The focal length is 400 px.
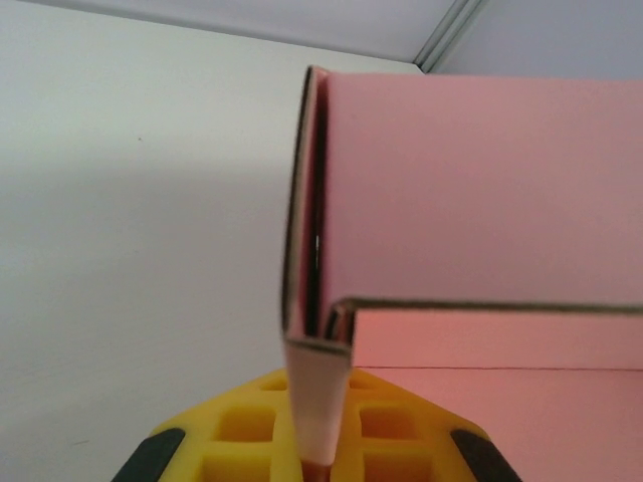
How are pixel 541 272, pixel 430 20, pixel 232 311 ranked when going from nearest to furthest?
pixel 541 272
pixel 232 311
pixel 430 20

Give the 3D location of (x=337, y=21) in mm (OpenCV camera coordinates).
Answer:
(28, -324, 578)

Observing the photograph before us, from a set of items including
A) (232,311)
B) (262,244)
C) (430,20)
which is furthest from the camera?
(430,20)

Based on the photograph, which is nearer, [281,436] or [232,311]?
[281,436]

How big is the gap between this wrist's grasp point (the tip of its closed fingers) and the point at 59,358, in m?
0.178

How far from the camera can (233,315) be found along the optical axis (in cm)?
26.1

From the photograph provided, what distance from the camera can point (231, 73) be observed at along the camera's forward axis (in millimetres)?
418

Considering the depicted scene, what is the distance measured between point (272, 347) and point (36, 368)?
12.9cm

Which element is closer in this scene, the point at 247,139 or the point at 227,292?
the point at 227,292

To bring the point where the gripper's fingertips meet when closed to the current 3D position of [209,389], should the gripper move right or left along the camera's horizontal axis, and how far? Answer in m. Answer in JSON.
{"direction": "left", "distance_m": 0.065}

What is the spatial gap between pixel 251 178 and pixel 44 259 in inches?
6.56

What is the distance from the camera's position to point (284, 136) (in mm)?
398

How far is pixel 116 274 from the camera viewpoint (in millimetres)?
242

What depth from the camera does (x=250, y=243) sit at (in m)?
0.301

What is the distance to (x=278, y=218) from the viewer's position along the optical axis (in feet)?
1.081

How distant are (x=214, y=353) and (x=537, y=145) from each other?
0.223 m

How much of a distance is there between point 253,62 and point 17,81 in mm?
235

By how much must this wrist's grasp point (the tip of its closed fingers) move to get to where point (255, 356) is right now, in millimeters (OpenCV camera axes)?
(-42, 39, 158)

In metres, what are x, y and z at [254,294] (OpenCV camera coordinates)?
(-0.045, 0.038, 0.277)

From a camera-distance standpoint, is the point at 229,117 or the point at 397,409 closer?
the point at 397,409

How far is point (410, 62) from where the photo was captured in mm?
729

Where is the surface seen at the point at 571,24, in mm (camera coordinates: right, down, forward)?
(360, -308, 555)

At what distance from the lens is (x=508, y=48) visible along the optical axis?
62.8cm

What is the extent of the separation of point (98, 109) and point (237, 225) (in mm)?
145

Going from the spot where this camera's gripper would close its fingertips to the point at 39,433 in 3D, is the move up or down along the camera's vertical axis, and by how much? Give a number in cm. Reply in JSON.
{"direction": "down", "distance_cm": 5.6}

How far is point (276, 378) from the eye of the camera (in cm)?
8.3

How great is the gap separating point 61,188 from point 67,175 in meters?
0.012
